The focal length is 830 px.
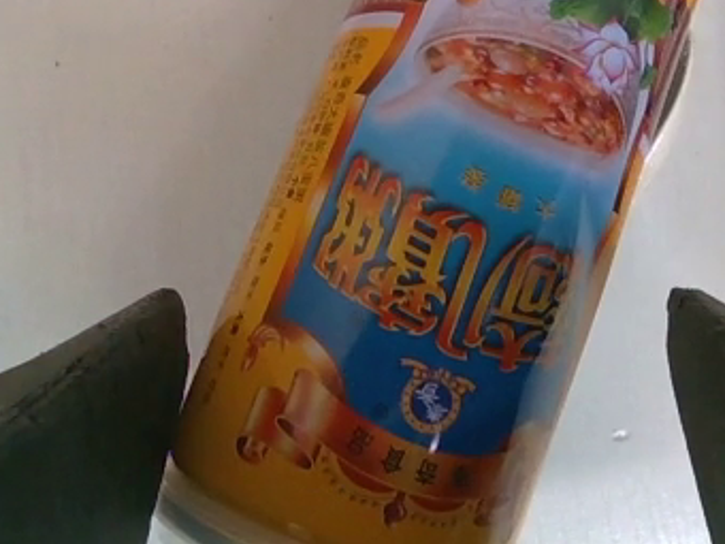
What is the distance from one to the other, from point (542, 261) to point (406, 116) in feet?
0.10

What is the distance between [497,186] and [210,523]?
0.07m

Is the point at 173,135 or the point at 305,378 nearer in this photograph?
the point at 305,378

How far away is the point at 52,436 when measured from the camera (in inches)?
4.06

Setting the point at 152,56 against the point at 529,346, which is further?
the point at 152,56

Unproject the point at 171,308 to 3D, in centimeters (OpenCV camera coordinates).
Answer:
(-3.3, 0.6, 14.8)

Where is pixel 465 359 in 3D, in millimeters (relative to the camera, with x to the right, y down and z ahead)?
(16, 13, 127)

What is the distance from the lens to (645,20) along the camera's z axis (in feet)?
0.45

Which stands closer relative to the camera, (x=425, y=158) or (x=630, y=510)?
(x=425, y=158)

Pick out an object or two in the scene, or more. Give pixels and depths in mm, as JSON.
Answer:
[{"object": "orange can", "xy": [453, 188], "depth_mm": 129}]

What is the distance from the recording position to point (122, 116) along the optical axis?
19.6 cm

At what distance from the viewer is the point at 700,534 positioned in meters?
0.19

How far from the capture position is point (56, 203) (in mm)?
194

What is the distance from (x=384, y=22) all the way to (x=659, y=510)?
12.5 centimetres

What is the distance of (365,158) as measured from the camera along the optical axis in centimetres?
13.4

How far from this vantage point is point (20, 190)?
195 mm

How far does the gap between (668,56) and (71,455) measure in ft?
0.39

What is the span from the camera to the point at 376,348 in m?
0.13
